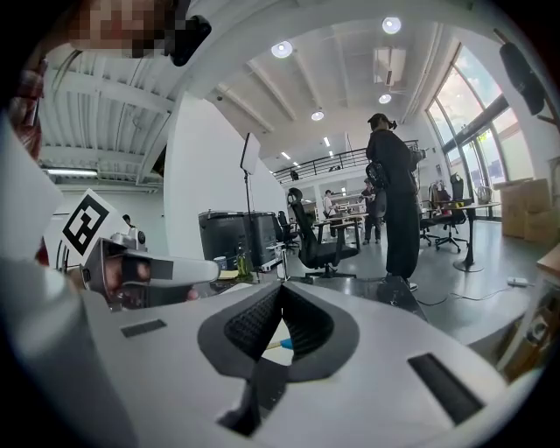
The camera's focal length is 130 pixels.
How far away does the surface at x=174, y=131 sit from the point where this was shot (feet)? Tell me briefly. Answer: Roughly 2.9 feet.
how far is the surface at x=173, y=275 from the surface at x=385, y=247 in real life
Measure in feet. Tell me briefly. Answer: They're about 10.5 feet apart.
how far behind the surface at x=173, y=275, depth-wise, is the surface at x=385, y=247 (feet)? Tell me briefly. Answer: by 7.3 feet
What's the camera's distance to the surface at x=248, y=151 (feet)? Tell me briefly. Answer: I'd estimate 4.1 feet.
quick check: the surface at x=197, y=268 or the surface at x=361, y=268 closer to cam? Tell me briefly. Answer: The surface at x=197, y=268 is nearer the lens.
